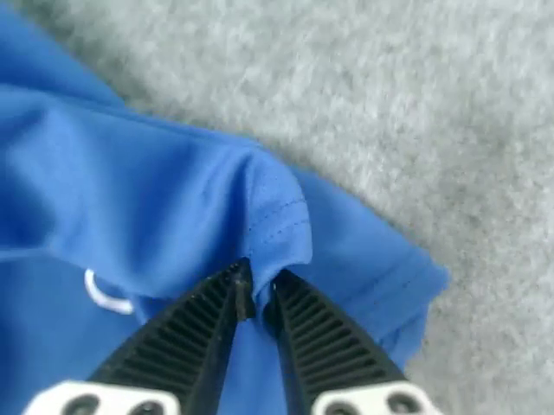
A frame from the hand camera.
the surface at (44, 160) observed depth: 12.2 centimeters
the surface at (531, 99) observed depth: 15.4 centimeters
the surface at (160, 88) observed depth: 13.5 centimeters
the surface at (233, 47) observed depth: 13.6 centimeters
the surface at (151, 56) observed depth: 13.3 centimeters
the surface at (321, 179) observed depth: 14.7 centimeters
